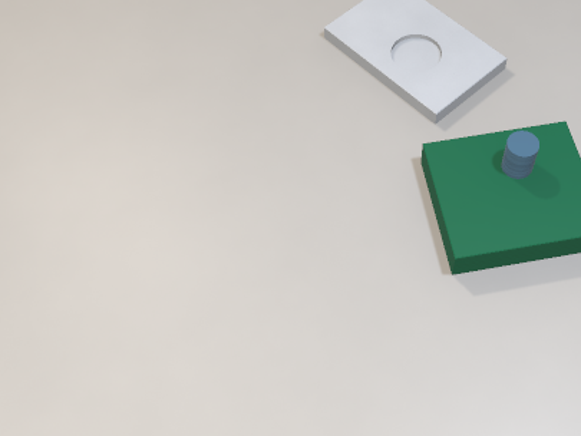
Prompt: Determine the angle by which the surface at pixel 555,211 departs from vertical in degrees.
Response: 90

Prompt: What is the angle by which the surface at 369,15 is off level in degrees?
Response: 0

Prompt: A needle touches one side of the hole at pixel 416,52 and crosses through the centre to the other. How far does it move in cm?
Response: 3

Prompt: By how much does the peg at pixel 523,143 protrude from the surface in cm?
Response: 2

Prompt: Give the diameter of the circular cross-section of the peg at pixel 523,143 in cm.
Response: 2

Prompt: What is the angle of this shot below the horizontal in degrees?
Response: 57

